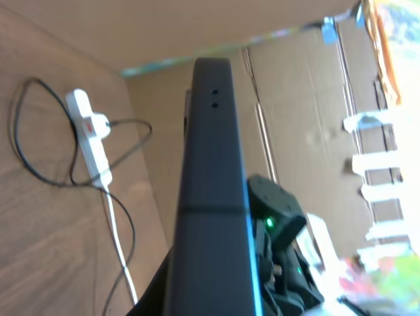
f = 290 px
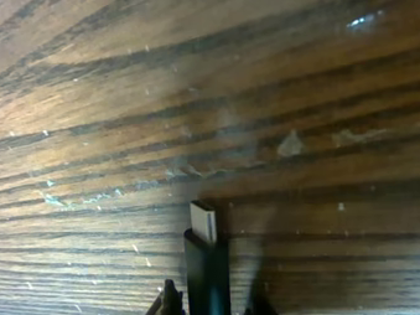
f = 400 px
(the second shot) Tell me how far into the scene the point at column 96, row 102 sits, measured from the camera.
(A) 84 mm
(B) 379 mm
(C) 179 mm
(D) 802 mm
(A) 84 mm
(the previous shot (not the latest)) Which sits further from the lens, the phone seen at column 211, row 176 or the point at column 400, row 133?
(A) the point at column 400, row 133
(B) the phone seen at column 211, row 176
(A) the point at column 400, row 133
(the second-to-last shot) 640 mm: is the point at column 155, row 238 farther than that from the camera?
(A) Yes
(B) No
(A) Yes
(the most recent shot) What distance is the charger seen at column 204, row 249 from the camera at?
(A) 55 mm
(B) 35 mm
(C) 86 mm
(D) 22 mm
(C) 86 mm
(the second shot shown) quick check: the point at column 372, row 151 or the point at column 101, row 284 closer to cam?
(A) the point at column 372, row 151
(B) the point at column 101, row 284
(A) the point at column 372, row 151
